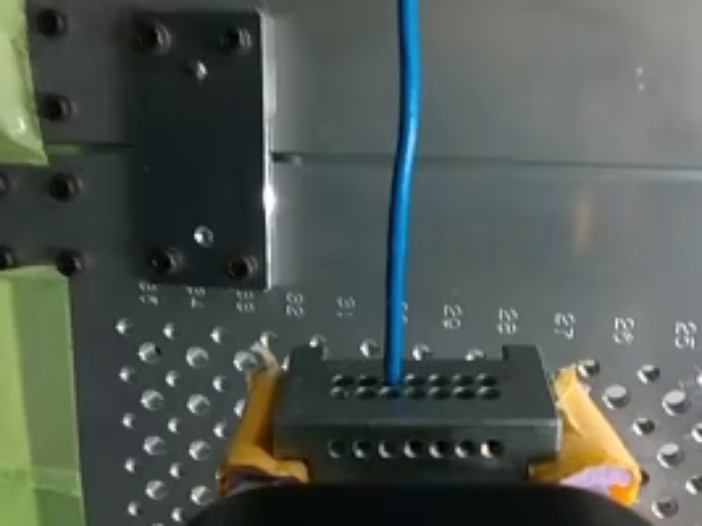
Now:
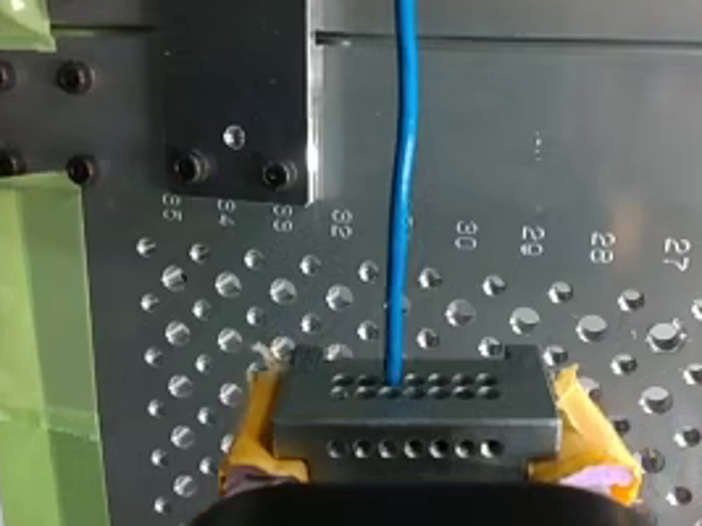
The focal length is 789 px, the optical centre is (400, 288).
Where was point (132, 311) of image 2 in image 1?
[112, 382]
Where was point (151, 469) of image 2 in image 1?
[127, 519]
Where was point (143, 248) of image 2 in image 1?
[122, 327]
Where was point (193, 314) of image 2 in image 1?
[166, 383]
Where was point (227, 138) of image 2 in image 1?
[197, 237]
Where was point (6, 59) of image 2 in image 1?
[3, 171]
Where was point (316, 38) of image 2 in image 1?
[273, 156]
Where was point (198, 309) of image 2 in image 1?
[170, 378]
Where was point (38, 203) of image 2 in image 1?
[28, 291]
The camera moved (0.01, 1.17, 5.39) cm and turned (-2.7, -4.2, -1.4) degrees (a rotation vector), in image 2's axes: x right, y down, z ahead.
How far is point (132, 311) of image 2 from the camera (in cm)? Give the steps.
Match in image 1: (112, 382)
Lens distortion: small
With the camera's turn undone = (112, 382) rotated by (2.7, 4.2, 1.4) degrees = (175, 337)
Shift in x = 175 - 132 = 43 px
Pixels from centre = 175 - 400 = -225 px
Depth = (focal length * move right - pixels from centre * move ahead) / shift = (789 * 0.01 - (-225) * 5.39) / 43 = (7.89 - (-1212.75)) / 43 = 1220.64 / 43 = 28.4 cm
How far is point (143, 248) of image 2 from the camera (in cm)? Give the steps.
Match in image 1: (122, 327)
Lens distortion: small
With the camera's turn undone = (122, 327) rotated by (2.7, 4.2, 1.4) degrees = (185, 283)
Shift in x = 185 - 143 = 42 px
Pixels from centre = 185 - 400 = -215 px
Depth = (focal length * move right - pixels from centre * move ahead) / shift = (789 * 0.01 - (-215) * 5.39) / 42 = (7.89 - (-1158.85)) / 42 = 1166.74 / 42 = 27.8 cm
